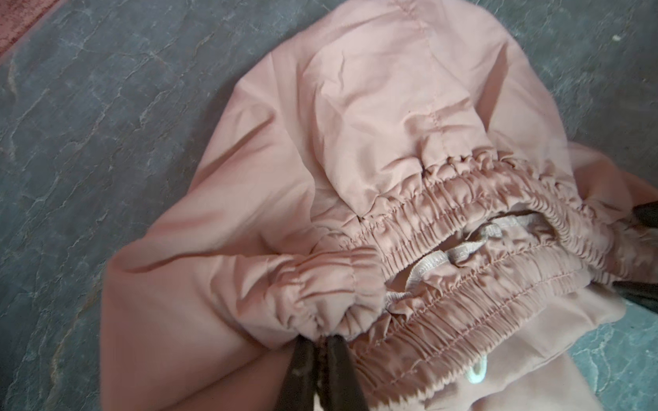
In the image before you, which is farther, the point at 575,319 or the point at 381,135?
the point at 575,319

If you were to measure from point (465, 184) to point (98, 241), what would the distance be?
0.302m

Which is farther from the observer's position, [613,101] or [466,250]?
[613,101]

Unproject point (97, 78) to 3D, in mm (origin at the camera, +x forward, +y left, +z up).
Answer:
(255, 235, 120)

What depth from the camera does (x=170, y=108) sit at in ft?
0.810

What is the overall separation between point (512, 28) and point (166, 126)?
12.92 inches

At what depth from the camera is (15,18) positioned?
273mm

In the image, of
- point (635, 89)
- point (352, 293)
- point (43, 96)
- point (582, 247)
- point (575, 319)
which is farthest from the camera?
point (43, 96)

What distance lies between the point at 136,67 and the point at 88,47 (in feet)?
0.202

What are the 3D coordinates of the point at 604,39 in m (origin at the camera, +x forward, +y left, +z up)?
(0.230, -0.237, 0.135)

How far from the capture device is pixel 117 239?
23.6cm

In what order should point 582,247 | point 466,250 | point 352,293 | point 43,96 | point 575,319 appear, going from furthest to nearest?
point 43,96 → point 575,319 → point 582,247 → point 466,250 → point 352,293

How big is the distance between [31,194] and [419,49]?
14.24 inches

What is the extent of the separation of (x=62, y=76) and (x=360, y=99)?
1.041 ft

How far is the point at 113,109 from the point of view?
250 mm

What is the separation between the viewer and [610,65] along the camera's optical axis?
227 mm

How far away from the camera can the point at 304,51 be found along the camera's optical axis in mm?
165

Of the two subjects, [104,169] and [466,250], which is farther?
[104,169]

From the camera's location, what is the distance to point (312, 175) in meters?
0.163

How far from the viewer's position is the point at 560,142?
176 millimetres

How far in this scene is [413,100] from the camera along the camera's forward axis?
0.518 feet

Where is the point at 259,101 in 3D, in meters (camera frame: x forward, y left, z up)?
(0.168, 0.045, 0.063)

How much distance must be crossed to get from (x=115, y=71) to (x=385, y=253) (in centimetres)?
30.9
